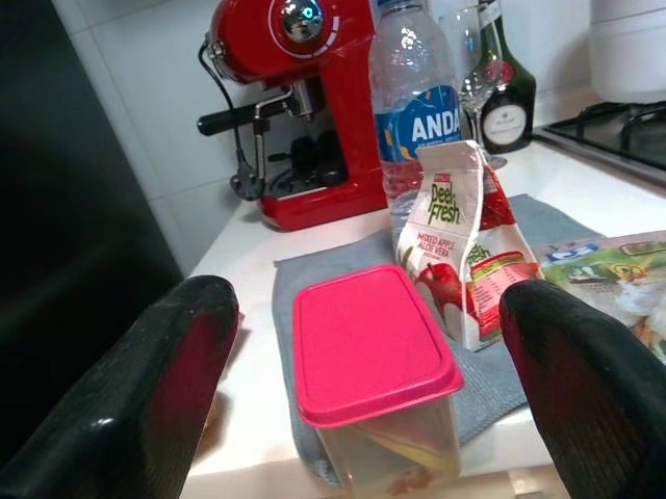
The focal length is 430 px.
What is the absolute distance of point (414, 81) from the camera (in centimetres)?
27.9

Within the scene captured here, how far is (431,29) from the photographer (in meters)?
0.275

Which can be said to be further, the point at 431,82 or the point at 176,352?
the point at 431,82

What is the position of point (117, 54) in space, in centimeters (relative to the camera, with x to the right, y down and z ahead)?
(-34.0, -30.6, 63.9)

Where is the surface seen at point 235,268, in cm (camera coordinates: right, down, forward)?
(-11.6, 1.8, 47.7)

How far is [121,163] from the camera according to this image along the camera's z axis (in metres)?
0.670

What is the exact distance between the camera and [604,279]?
0.242 meters

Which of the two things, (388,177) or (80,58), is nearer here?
(388,177)

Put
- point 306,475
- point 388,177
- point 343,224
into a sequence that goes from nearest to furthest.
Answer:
point 306,475, point 388,177, point 343,224

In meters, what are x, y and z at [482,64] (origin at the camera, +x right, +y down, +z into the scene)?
(0.195, -0.253, 0.563)

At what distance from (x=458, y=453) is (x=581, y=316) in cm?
14.5

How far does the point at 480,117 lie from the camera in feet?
1.885

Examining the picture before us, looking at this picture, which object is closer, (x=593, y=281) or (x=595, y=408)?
(x=595, y=408)

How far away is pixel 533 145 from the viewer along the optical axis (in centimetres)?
59.1

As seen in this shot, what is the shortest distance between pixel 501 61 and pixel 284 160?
1.155 ft

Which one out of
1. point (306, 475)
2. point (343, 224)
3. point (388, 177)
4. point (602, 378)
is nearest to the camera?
point (602, 378)

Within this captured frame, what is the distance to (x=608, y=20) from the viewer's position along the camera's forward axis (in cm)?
46.5

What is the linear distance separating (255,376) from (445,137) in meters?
0.210

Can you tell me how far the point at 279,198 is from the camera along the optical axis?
1.781 ft

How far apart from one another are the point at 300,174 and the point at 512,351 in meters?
0.563

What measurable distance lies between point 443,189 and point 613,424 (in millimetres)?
205

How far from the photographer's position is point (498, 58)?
21.76 inches

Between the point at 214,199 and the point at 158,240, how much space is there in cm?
12.1
